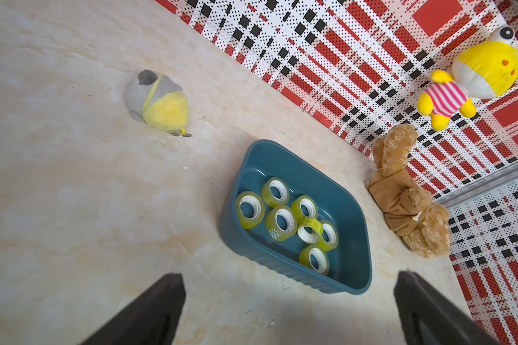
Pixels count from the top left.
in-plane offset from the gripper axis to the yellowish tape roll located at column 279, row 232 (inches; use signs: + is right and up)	[-0.5, -6.6]
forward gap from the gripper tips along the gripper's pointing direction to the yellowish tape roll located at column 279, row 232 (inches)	7.8
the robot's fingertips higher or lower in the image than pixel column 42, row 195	lower
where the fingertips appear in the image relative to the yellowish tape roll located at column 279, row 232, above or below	below
